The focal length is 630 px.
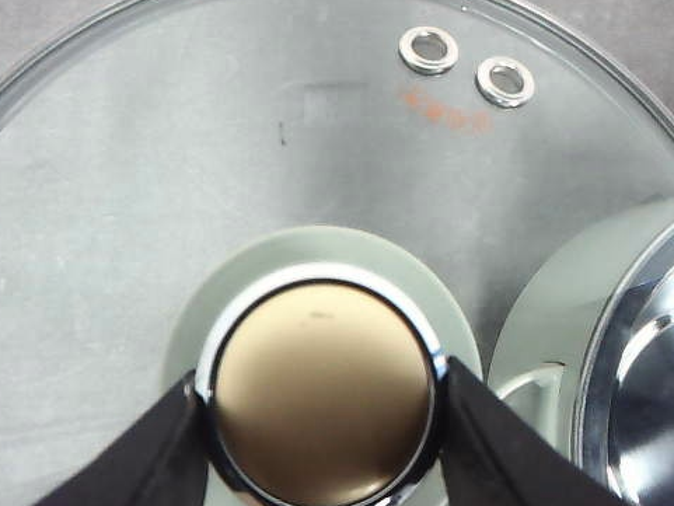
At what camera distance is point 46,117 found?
0.369 m

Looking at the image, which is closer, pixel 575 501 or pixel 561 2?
pixel 575 501

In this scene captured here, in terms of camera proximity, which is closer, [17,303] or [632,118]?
[632,118]

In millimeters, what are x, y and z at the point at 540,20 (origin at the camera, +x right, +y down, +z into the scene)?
(56, -64, 173)

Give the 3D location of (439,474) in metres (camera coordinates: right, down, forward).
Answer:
(0.019, 0.041, 0.119)

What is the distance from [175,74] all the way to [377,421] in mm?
318

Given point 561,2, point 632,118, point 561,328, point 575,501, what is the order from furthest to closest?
point 561,2 > point 561,328 > point 632,118 > point 575,501

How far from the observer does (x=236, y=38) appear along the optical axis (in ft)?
1.205

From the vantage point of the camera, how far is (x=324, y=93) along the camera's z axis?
38.2 centimetres

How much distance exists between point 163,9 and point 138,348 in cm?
25.7

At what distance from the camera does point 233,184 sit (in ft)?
1.328

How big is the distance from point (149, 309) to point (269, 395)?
0.286 metres

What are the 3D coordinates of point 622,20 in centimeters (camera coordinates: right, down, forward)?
(19.0, -15.5, 42.0)

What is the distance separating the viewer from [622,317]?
0.232 m

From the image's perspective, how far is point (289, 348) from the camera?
0.114 meters

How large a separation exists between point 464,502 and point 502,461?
0.059 ft

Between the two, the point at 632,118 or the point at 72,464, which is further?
the point at 72,464

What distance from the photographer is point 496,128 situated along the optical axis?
1.253 feet

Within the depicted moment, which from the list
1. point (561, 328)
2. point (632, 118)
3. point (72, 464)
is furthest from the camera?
point (72, 464)

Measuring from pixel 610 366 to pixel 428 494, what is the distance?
0.140 metres

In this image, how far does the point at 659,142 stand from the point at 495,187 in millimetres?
214

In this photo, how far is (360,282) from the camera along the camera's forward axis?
0.385 ft

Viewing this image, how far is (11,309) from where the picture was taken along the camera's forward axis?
368 millimetres
